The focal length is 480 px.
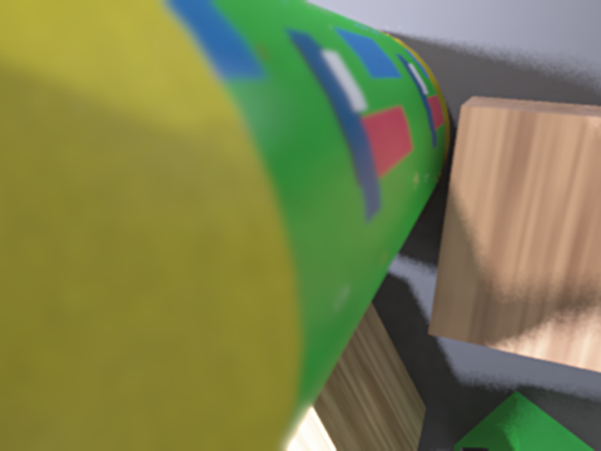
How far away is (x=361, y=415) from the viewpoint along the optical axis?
0.132 meters

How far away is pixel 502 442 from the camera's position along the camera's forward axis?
143 millimetres

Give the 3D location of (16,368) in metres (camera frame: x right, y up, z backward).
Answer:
(-0.009, -0.004, -0.015)

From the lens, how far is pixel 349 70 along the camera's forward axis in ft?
0.198

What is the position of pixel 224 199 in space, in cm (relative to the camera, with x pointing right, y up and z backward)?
(-0.4, 0.1, -2.7)

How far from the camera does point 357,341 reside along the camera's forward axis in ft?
0.485

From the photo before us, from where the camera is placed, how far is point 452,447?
17.2cm

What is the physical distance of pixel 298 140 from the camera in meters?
0.038

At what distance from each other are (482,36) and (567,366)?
0.344ft

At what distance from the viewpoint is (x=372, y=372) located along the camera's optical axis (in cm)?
14.8

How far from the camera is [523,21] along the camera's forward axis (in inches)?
5.01

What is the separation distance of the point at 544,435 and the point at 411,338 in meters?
0.049

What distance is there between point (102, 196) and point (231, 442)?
15 millimetres

